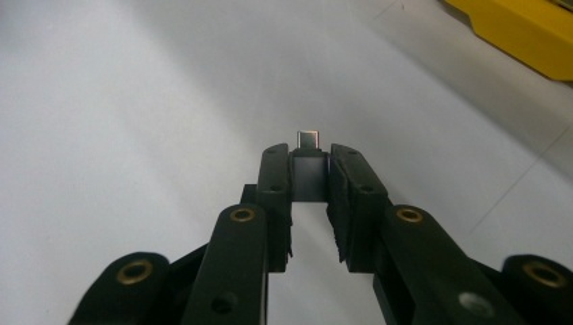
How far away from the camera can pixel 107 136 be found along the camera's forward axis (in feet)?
0.588

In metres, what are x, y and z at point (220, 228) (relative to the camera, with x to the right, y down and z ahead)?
(-0.015, 0.015, 0.067)

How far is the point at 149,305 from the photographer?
0.164 ft

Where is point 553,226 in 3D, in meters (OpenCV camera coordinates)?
(0.125, 0.030, 0.137)

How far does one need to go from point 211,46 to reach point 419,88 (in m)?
0.133

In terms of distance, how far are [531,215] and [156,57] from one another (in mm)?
232

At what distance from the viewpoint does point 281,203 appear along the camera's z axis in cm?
7.6

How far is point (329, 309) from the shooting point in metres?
0.136

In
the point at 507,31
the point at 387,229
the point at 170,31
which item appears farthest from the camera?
the point at 170,31

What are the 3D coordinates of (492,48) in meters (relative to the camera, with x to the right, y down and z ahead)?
(0.121, -0.067, 0.170)

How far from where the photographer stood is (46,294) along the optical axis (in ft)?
0.498

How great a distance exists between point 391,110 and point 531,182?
0.251 ft

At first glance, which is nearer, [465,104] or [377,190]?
[377,190]

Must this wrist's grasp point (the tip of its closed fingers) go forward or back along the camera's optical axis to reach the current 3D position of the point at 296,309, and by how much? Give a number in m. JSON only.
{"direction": "forward", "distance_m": 0.025}

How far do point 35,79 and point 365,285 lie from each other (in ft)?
0.809

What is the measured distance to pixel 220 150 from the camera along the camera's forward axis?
0.168 m

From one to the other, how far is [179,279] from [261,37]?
0.548ft

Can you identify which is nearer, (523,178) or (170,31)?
(523,178)

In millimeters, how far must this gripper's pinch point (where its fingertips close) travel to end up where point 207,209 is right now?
71

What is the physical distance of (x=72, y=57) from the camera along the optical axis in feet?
0.666

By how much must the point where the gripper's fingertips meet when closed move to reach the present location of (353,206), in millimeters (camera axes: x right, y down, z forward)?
(9, 5, -36)

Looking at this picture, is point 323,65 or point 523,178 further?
point 323,65

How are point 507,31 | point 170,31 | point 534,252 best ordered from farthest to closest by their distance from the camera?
1. point 170,31
2. point 507,31
3. point 534,252

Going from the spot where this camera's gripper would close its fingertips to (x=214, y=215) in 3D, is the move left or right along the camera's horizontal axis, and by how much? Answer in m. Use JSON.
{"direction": "left", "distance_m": 0.047}

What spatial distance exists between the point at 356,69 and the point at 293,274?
121mm

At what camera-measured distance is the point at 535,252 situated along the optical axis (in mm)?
134

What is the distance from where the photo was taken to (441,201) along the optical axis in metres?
0.146
